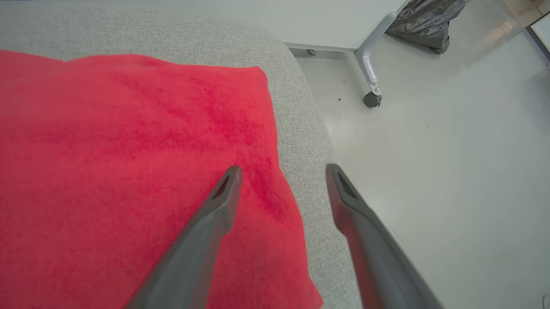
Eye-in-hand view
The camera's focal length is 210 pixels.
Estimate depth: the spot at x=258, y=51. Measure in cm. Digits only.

25.6

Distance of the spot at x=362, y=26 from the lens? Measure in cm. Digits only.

68.6

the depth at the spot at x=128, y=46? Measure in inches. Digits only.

7.0

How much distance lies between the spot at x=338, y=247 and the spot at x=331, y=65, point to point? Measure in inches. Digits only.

29.8

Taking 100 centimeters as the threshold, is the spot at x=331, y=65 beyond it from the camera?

no

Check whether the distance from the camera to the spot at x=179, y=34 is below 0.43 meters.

yes

